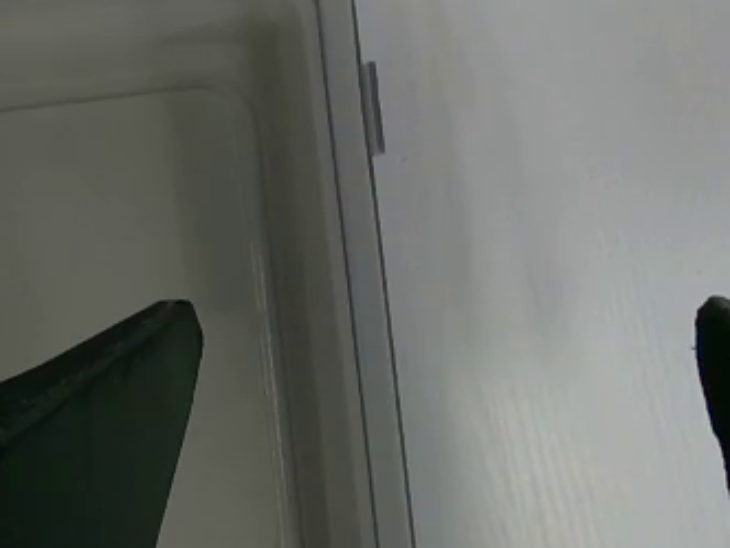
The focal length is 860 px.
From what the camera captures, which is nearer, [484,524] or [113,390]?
[113,390]

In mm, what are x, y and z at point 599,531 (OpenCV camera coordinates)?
(107, 117, 391)

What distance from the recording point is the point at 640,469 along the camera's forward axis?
0.389 metres

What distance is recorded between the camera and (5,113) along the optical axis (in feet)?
1.373

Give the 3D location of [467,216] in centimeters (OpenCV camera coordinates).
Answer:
(4.8, -2.7, 39.6)

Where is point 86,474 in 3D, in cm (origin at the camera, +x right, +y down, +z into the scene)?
(-3.4, 2.5, 11.2)

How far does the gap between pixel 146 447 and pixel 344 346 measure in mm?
180

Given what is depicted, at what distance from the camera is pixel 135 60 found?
0.409 m

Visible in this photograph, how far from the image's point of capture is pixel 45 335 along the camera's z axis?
41.7cm

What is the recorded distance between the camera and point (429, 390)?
39.9 cm

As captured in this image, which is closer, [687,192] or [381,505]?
[381,505]

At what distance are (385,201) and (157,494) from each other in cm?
27.5

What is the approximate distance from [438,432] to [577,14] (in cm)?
20.5

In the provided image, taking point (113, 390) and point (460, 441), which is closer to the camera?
point (113, 390)

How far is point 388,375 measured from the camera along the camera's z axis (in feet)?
0.994

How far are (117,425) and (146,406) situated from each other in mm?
10

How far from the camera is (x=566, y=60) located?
390mm

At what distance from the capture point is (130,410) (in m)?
0.126

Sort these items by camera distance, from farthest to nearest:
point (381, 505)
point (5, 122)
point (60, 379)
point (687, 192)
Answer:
point (5, 122) → point (687, 192) → point (381, 505) → point (60, 379)

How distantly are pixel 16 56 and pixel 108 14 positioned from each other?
0.052m

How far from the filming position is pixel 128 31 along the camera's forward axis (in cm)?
40.2

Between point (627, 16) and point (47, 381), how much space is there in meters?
0.347

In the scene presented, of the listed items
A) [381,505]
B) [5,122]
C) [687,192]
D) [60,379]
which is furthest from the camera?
[5,122]
